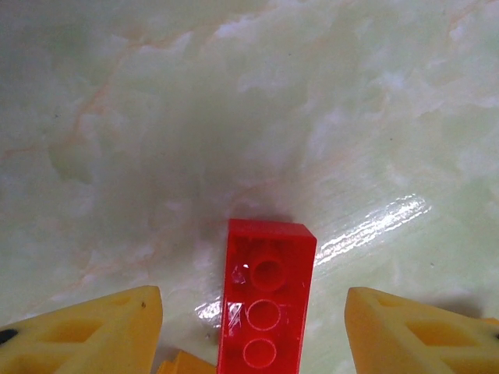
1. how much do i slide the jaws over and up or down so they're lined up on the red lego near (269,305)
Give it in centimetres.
right by 0.6 and down by 2.4
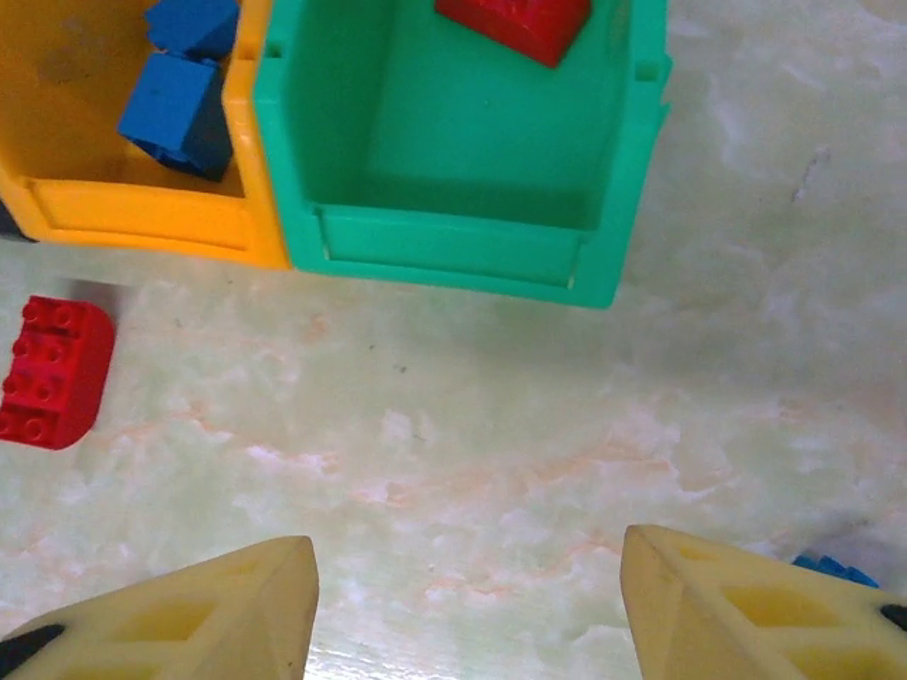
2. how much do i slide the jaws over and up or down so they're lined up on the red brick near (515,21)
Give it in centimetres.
right by 2.2 and up by 9.7
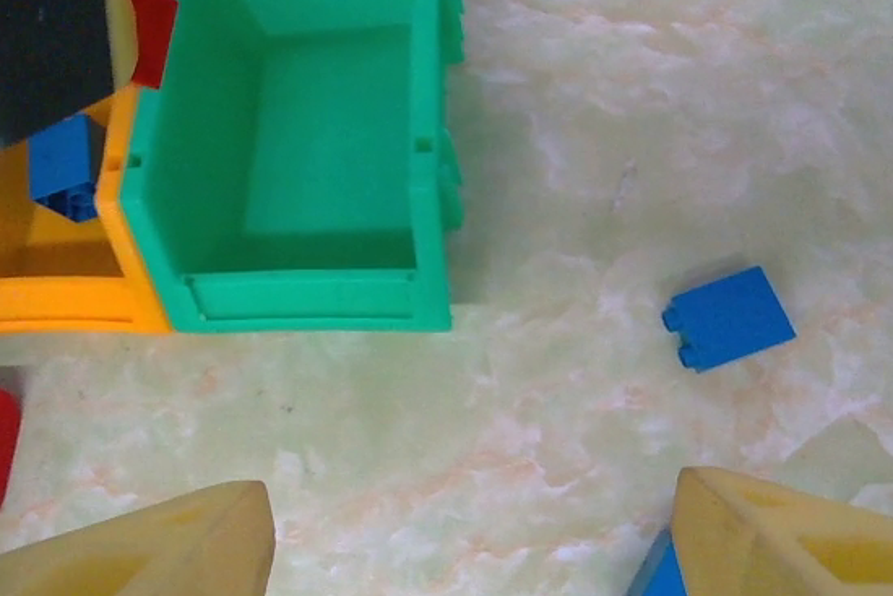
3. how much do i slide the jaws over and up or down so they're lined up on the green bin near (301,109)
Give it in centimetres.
left by 8.4 and up by 0.4
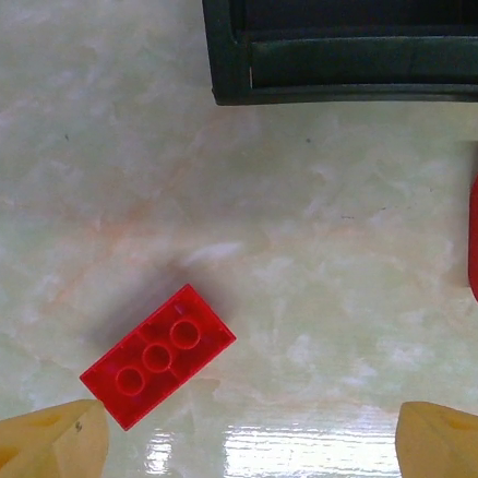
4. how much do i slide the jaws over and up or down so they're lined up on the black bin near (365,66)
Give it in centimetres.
right by 4.2 and up by 5.8
